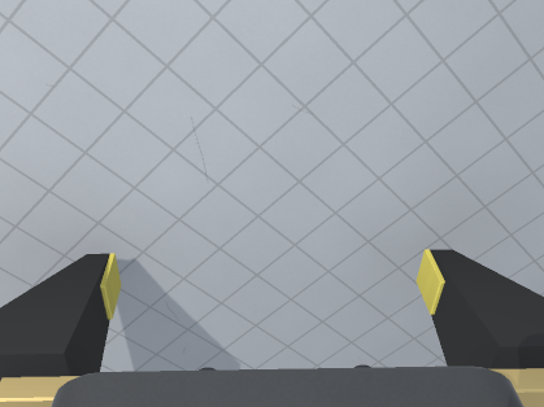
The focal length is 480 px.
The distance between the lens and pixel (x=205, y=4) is 11.5 centimetres.
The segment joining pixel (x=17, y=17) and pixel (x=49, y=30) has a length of 0.8 centimetres.
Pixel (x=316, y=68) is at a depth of 12.8 centimetres.
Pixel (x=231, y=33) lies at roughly 11.9 centimetres from the camera.
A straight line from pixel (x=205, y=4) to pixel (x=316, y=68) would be 3.4 centimetres long.
